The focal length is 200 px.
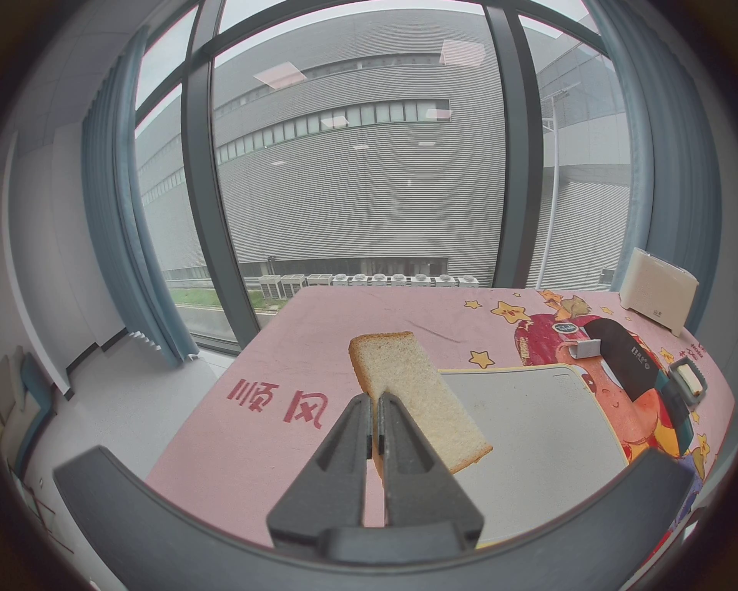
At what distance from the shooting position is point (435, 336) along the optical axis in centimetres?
32.8

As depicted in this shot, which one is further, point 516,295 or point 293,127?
point 293,127

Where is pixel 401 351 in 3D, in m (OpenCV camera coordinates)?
(0.016, 0.029, 0.100)

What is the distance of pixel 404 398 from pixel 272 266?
3.571ft

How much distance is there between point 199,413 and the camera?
19.1 cm

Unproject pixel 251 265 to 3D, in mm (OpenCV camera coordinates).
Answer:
(-664, -157, 1041)

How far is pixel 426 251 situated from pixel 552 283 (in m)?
0.630

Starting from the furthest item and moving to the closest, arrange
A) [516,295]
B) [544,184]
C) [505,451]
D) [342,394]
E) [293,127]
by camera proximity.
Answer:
[293,127], [544,184], [516,295], [342,394], [505,451]

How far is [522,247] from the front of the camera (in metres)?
0.662

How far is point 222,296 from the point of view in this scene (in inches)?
38.16

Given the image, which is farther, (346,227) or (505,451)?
(346,227)

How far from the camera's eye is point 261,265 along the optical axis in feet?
3.368

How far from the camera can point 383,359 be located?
9.6cm

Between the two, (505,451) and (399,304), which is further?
(399,304)

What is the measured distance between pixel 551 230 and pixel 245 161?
140.8cm

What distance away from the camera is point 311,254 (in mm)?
937

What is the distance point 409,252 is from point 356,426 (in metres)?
0.834

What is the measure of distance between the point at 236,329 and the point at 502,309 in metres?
1.270

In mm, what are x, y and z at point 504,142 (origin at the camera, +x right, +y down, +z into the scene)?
(511, -575, 572)

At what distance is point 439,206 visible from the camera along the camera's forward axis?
743 mm

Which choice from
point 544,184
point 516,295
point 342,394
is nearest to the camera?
point 342,394

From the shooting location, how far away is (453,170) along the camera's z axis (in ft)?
2.202

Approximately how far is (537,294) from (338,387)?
1.636 ft
